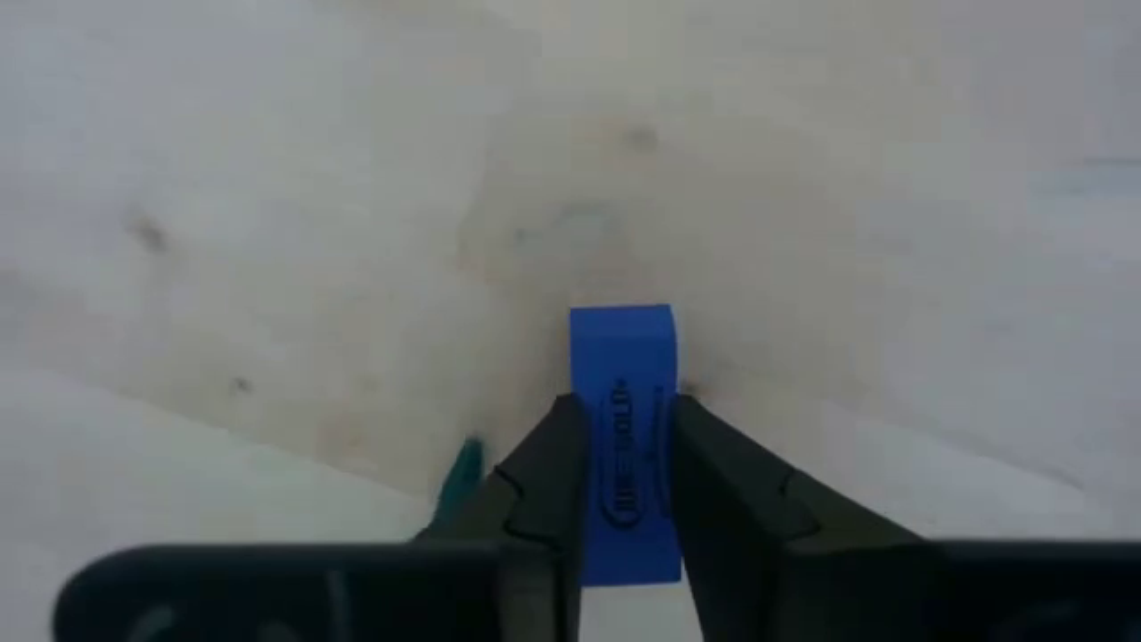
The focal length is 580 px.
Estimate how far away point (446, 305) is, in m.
0.12
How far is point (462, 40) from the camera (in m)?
0.11
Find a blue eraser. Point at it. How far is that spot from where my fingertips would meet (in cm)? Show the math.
Where the fingertips would meet: at (628, 427), depth: about 11.0 cm
Blue eraser: at (623, 357), depth: about 10.1 cm
Ahead = object depth - fingertip depth = 10.1 - 11.0 = -0.9 cm
Right of the fingertips: about -0.2 cm
Down from the fingertips: about -1.4 cm
Distance = sqrt(ahead^2 + right^2 + down^2) = sqrt((-0.9)^2 + (-0.2)^2 + (-1.4)^2) = 1.7 cm
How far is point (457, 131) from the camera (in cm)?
11.3
